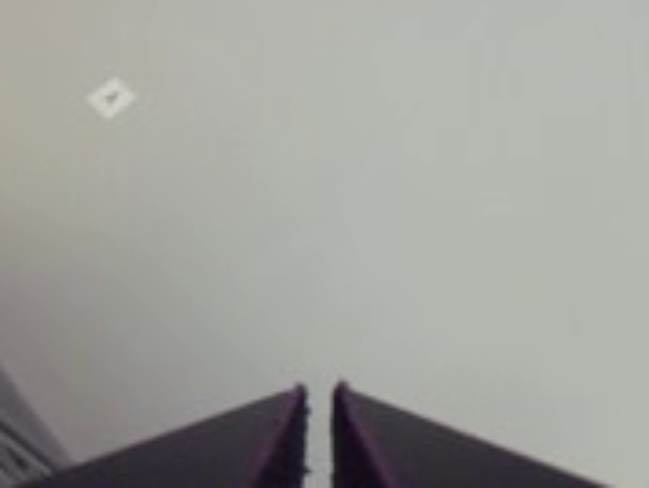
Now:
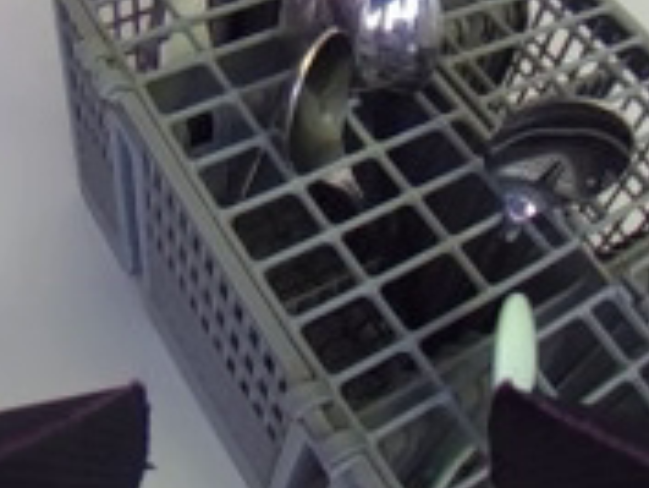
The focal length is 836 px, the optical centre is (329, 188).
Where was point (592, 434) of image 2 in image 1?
on the gripper
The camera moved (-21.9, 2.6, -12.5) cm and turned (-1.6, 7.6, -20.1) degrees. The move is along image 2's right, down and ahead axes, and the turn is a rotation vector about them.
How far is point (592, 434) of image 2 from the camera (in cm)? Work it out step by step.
Match in image 1: it moves with the camera, so can't triangulate
Depth: about 8.6 cm
